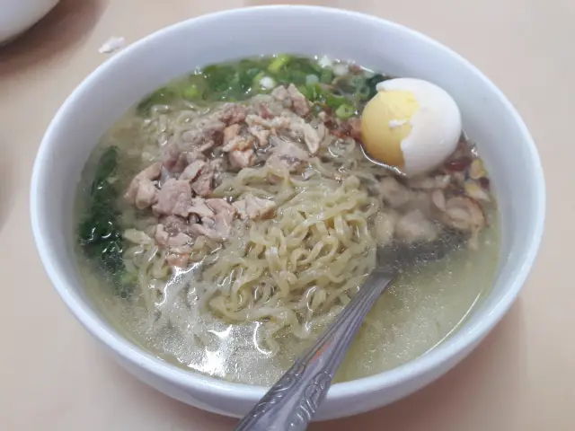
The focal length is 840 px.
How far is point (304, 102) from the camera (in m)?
0.366
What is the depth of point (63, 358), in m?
0.312
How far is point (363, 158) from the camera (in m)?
0.358
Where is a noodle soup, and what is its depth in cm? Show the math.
Pixel: (275, 224)
Opposite edges: (77, 198), (498, 249)
Apparent size = √((498 - 77)² + (249 - 198)²) = 424 px
True size ≈ 16.6 cm
Depth = focal length × true size / apparent size = 840 × 16.6 / 424 = 32.9 cm
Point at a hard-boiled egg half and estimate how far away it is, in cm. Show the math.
Pixel: (411, 125)
Opposite edges: (361, 117), (460, 134)
Apparent size = √((460 - 361)² + (134 - 117)²) = 100 px
True size ≈ 4.1 cm
Depth = focal length × true size / apparent size = 840 × 4.1 / 100 = 34.4 cm
